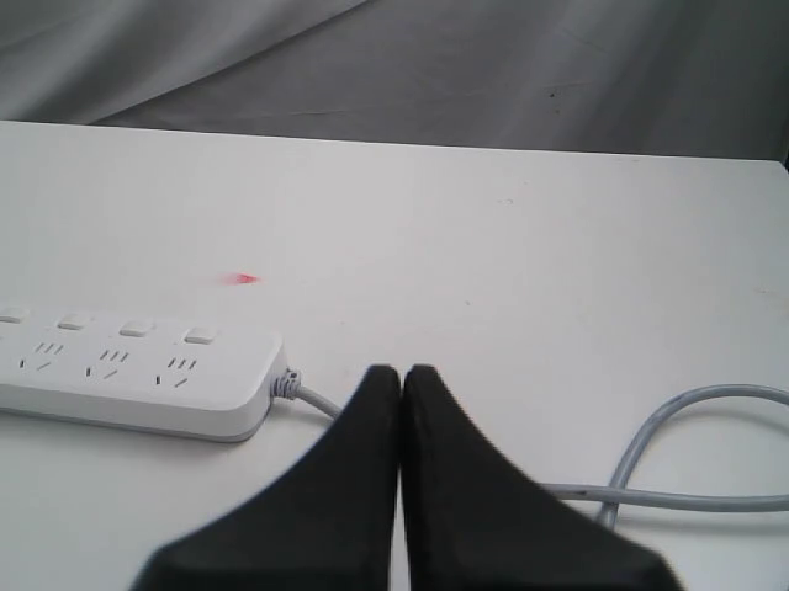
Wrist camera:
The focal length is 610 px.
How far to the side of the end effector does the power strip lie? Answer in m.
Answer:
left: 0.136
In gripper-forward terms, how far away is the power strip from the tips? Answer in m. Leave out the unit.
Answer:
0.201
